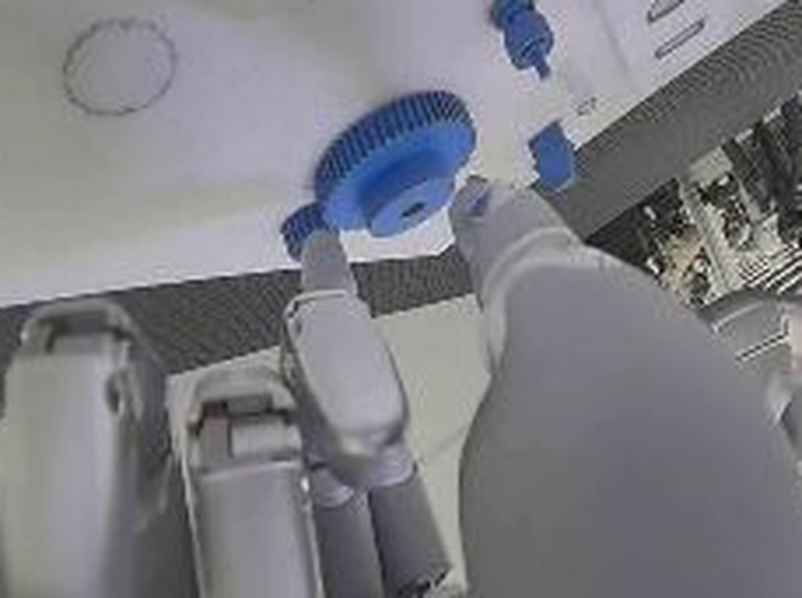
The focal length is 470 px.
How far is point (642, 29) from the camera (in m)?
0.16
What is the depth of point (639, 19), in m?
0.15
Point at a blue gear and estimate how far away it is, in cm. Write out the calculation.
Position in the image: (397, 162)
Endpoints: (319, 205), (470, 130)
Span in the image = sqrt((470 - 319)^2 + (205 - 130)^2) = 169 px
True span ≈ 5.7 cm
Distance = focal length * true span / span in the image = 470 * 5.7 / 169 = 15.9 cm
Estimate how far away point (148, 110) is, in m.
0.09
